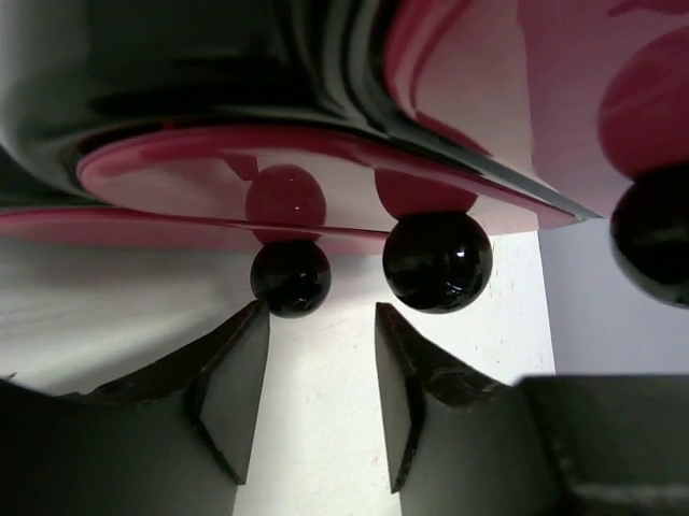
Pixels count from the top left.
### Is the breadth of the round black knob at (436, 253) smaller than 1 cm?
nope

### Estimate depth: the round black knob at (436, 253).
approx. 11.1 cm

